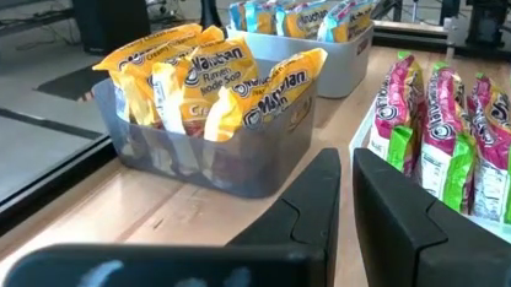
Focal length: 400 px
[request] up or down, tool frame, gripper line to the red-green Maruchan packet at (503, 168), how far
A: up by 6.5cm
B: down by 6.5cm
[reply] B: down by 6.5cm
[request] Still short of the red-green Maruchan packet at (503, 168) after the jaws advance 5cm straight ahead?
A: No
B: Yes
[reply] B: Yes
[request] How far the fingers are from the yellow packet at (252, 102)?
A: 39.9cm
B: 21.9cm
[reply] B: 21.9cm
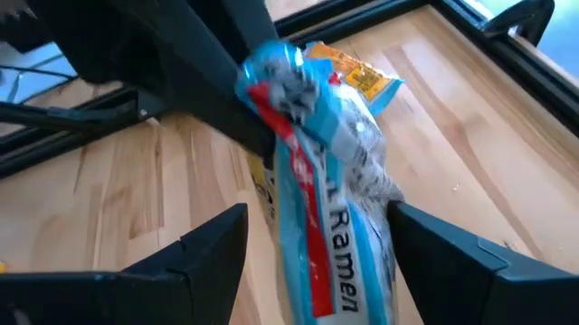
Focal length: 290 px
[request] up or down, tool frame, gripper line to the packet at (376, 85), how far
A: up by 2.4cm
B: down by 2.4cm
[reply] A: up by 2.4cm
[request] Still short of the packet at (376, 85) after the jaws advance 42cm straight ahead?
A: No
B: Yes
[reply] A: No
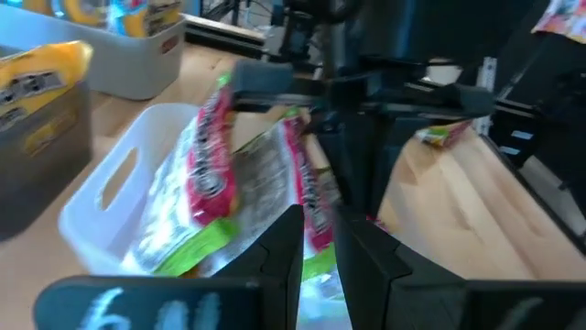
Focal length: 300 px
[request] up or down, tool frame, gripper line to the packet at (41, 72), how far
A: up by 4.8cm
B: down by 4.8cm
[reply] A: up by 4.8cm
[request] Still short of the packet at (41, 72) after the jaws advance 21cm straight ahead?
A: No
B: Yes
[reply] A: No
